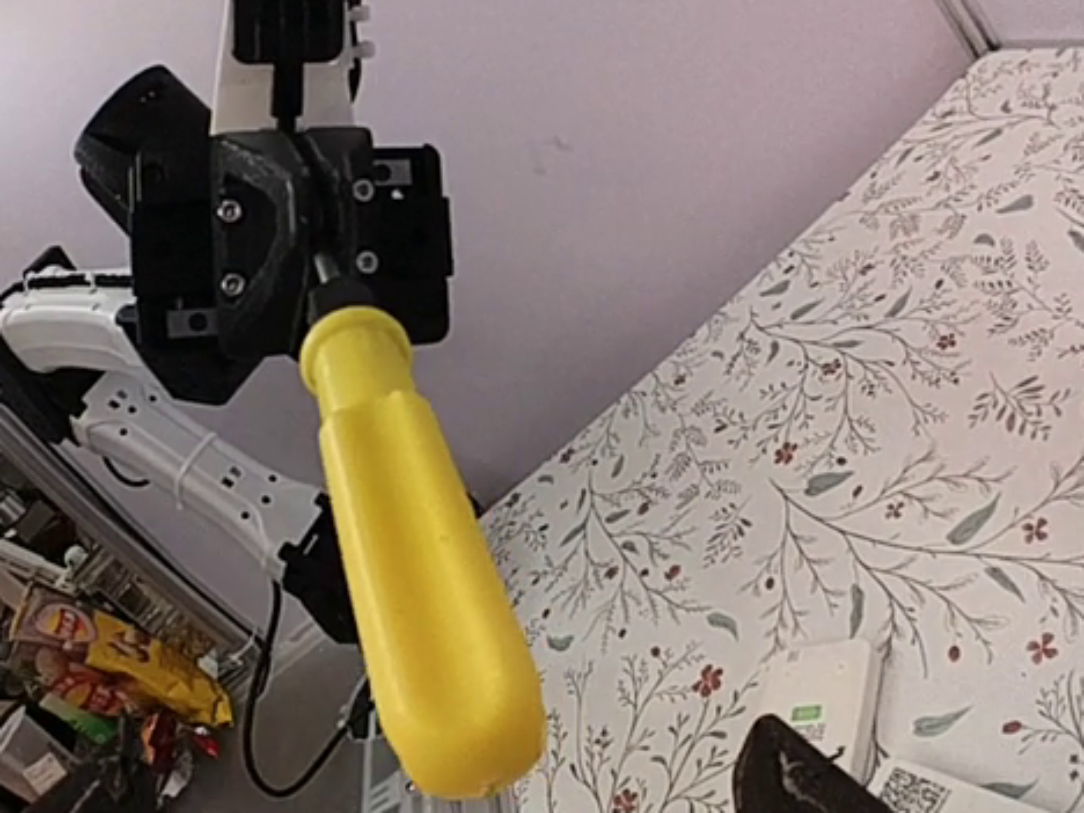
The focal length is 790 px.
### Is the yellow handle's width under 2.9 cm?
Yes

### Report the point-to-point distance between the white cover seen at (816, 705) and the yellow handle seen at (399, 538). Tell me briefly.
Somewhere around 29.9 cm.

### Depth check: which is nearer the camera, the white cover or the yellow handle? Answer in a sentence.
The yellow handle sits closer.

